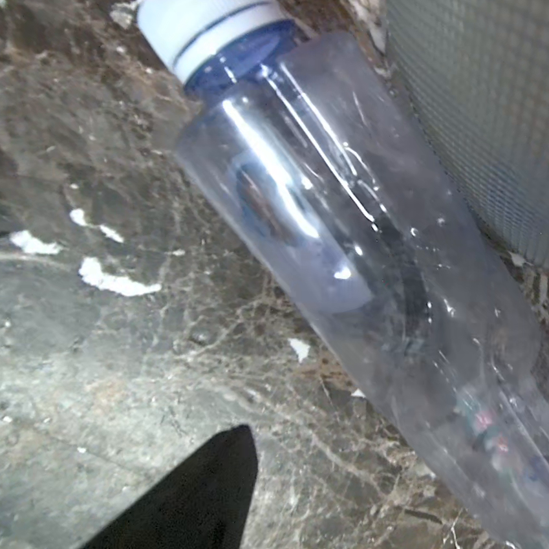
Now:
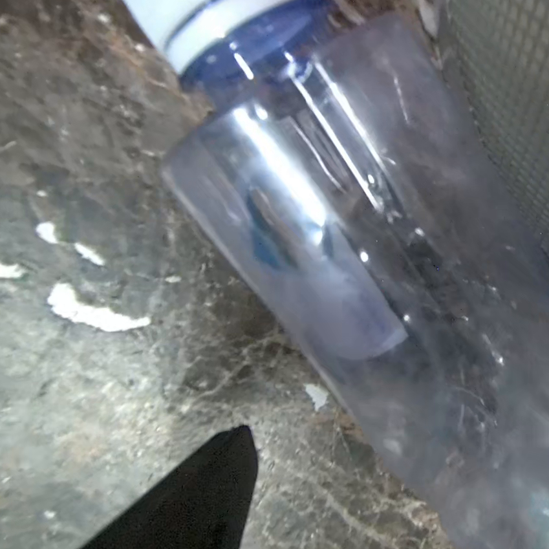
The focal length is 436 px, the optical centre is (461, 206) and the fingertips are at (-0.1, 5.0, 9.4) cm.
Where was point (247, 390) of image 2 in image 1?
[241, 344]
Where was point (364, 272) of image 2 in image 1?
[337, 241]
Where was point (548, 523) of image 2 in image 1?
[505, 457]
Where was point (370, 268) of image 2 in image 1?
[342, 237]
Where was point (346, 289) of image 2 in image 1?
[323, 255]
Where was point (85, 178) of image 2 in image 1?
[108, 173]
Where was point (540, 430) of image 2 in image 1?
[492, 376]
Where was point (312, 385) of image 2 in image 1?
[295, 340]
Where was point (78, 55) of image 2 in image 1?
[102, 78]
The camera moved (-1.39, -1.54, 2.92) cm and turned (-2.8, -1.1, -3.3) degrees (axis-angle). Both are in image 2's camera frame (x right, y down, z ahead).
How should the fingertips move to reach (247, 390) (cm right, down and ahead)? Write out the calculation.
In image 1: (241, 344)
Lens distortion: small
With the camera's turn undone = (241, 344) rotated by (2.8, 1.1, 3.3) degrees = (247, 307)
Shift in y = 307 - 390 = -83 px
Pixels from centre = 307 - 206 = 101 px
Depth = (focal length * move down - pixels from centre * move ahead) / shift = (436 * (-1.54) - 101 * 2.92) / (-83) = (-671.44 - 294.92) / (-83) = -966.36 / (-83) = 11.6 cm
Right of the camera: about -5.7 cm
Down from the camera: about 4.6 cm
From the fingertips = (right, down, depth) - fingertips = (-5.7, 4.6, 11.6) - (-0.1, 5.0, 9.4) = (-5.6, -0.4, 2.2) cm
Is that point where the fingertips would close? no
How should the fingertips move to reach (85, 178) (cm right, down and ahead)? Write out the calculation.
In image 1: (108, 173)
Lens distortion: small
With the camera's turn undone = (108, 173) rotated by (2.8, 1.1, 3.3) degrees = (123, 132)
Shift in y = 132 - 178 = -46 px
Pixels from centre = 132 - 206 = -74 px
Depth = (focal length * move down - pixels from centre * move ahead) / shift = (436 * (-1.54) - (-74) * 2.92) / (-46) = (-671.44 - (-216.08)) / (-46) = -455.36 / (-46) = 9.9 cm
Right of the camera = (x - centre x) * depth / focal length = (85 - 461) * 9.9 / 436 = -8.5 cm
Down from the camera = (y - centre y) * depth / focal length = (178 - 206) * 9.9 / 436 = -0.6 cm
From the fingertips = (right, down, depth) - fingertips = (-8.5, -0.6, 9.9) - (-0.1, 5.0, 9.4) = (-8.4, -5.6, 0.5) cm
Is that point where the fingertips would close? no
